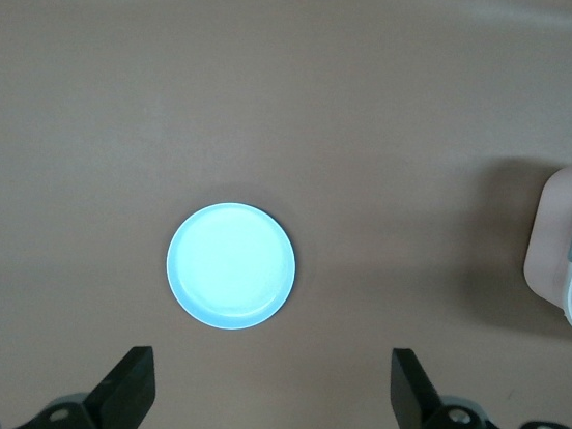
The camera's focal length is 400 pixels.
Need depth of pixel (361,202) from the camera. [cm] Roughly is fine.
59 centimeters.
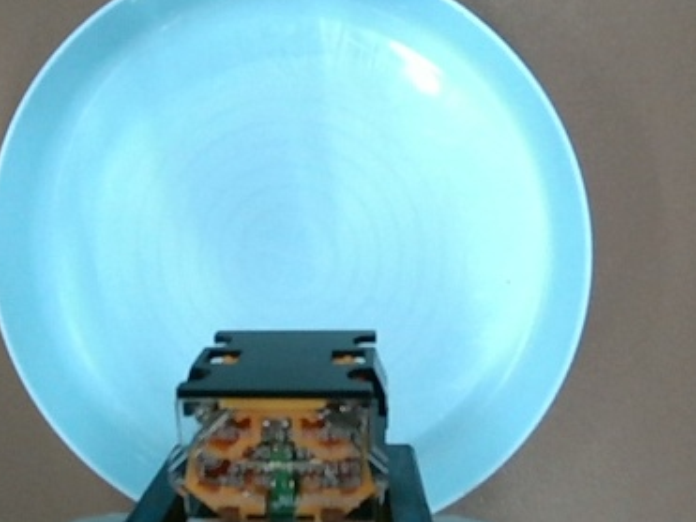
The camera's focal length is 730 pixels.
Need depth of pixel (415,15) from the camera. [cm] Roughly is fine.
22 centimeters.
